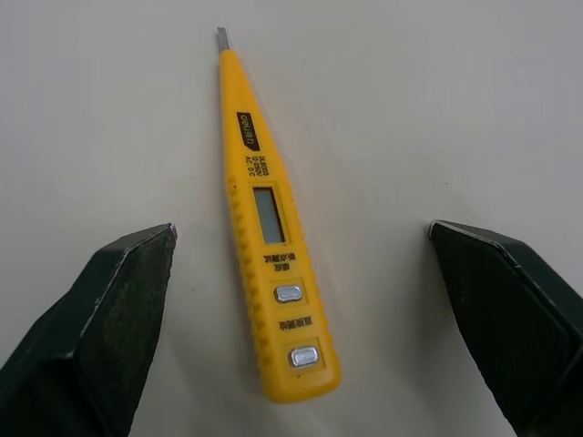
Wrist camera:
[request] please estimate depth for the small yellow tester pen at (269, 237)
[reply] 8.8 cm, roughly.
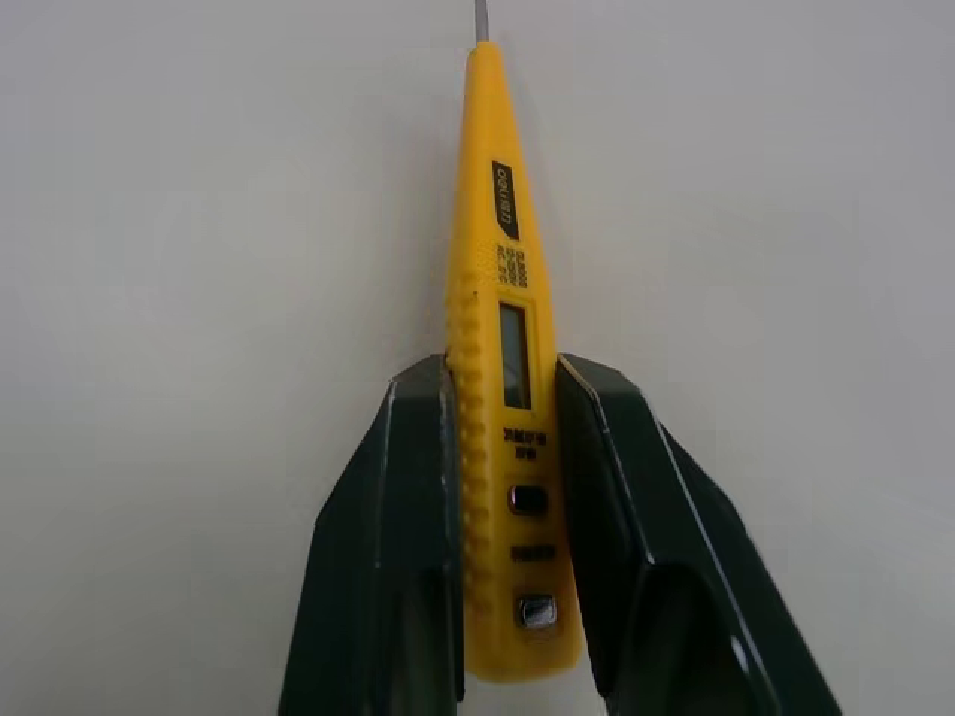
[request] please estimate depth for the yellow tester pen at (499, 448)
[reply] 8.0 cm, roughly.
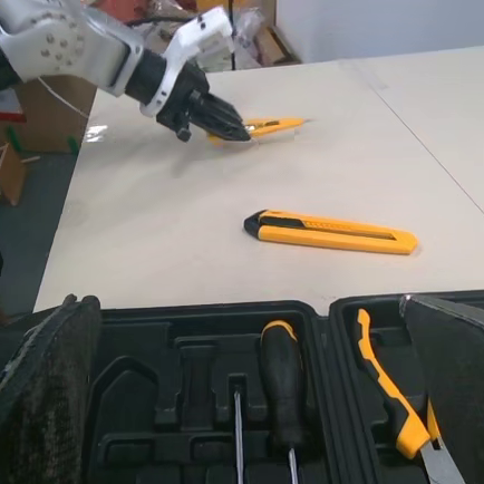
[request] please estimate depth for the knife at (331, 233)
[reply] 37.4 cm, roughly.
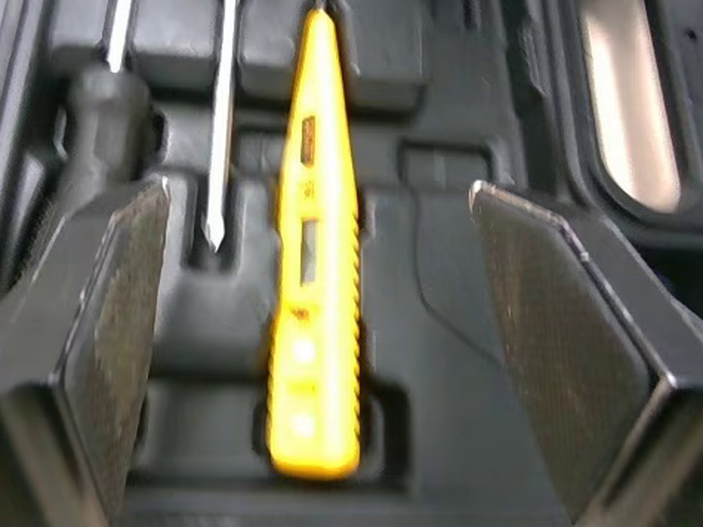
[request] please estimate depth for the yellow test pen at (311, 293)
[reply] 12.8 cm, roughly.
